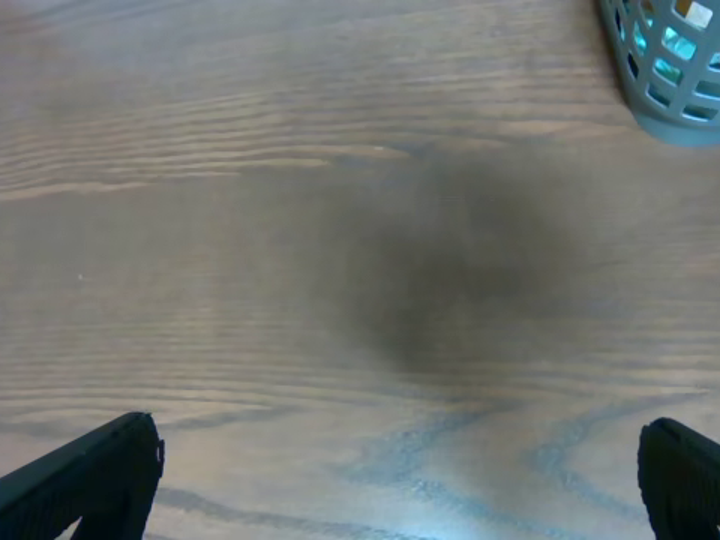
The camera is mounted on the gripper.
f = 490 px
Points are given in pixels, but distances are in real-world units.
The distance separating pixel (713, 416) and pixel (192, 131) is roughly 430 millimetres.
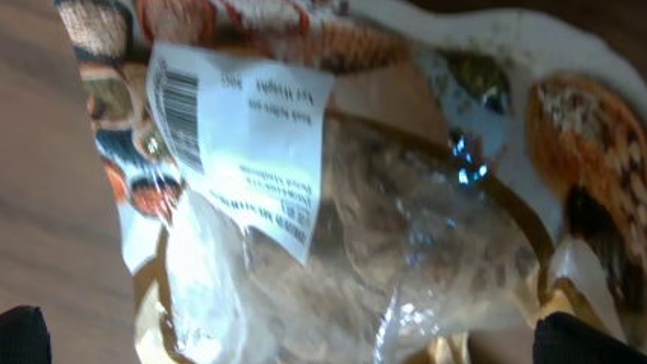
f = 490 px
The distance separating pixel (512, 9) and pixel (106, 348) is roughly 168 millimetres.
